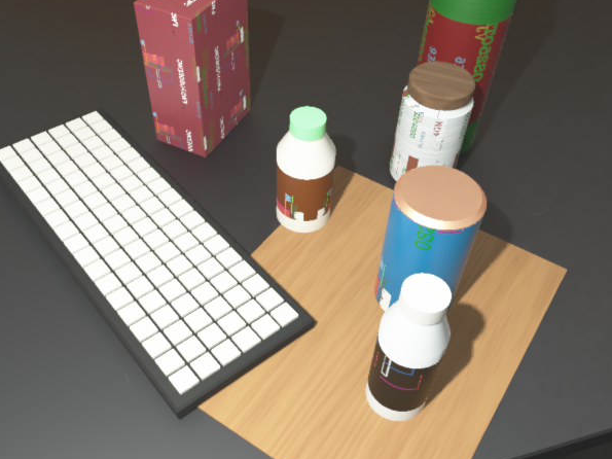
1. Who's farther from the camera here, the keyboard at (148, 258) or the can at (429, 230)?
keyboard
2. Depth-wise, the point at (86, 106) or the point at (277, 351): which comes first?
point at (277, 351)
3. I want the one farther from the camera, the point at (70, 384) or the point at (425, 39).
point at (425, 39)
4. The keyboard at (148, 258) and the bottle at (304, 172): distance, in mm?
152
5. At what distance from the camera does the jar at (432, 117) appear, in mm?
559
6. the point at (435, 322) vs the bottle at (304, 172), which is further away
bottle at (304, 172)
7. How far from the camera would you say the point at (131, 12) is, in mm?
851
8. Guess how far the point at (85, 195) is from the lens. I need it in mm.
581
